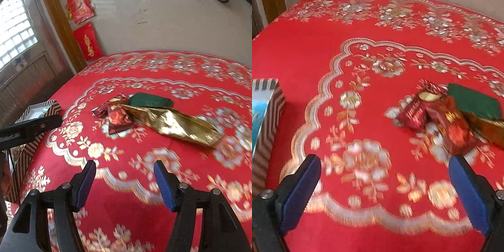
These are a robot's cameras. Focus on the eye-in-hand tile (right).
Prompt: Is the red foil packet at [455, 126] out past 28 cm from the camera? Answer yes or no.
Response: No.

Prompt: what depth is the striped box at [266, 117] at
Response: About 16.9 cm.

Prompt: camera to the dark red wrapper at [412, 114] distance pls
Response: About 21.4 cm.

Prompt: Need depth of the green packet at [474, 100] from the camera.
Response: About 23.2 cm.

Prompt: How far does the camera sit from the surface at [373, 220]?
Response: About 16.0 cm.

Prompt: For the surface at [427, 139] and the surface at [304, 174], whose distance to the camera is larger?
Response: The surface at [427, 139].

